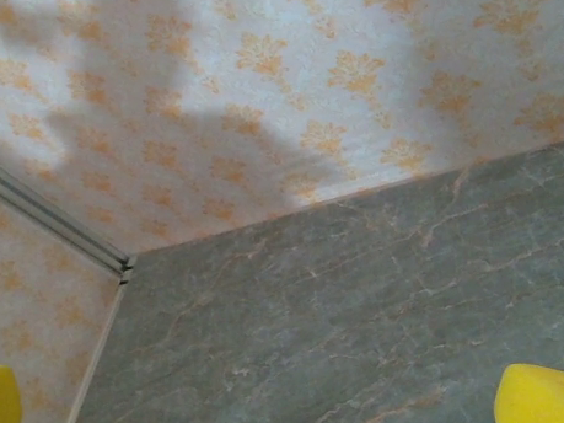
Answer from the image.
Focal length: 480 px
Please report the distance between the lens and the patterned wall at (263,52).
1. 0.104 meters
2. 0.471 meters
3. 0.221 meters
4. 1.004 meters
2. 0.471 meters

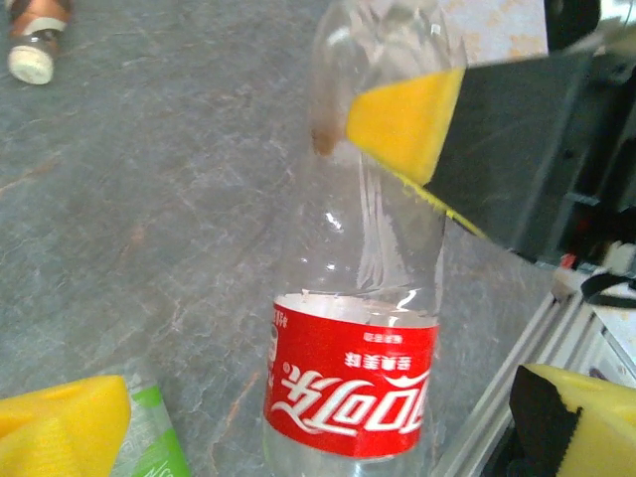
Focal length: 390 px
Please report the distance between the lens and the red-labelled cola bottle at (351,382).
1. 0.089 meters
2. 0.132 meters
2. 0.132 meters

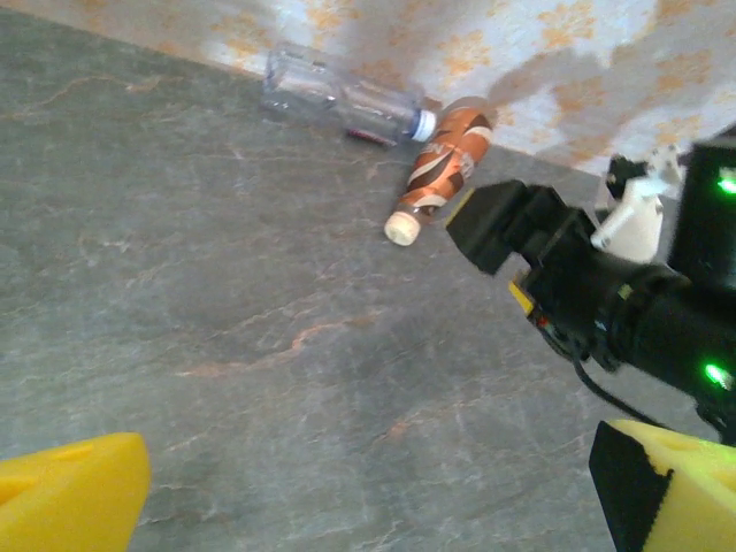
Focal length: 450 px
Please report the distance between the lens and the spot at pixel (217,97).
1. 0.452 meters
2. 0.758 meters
1. 0.452 meters

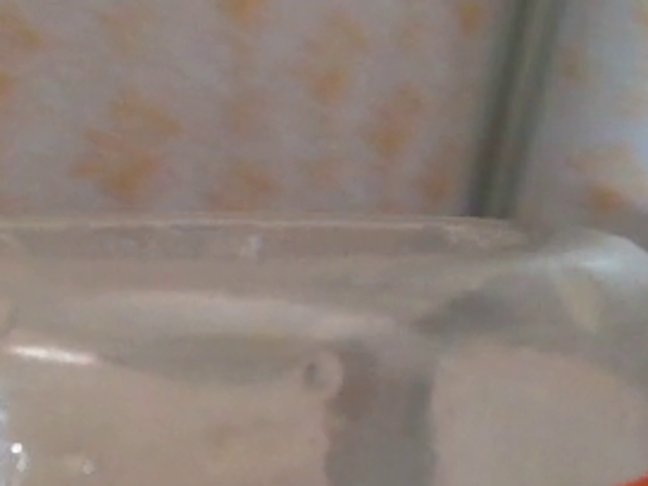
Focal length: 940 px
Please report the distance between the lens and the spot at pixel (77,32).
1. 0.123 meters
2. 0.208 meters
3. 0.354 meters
3. 0.354 meters

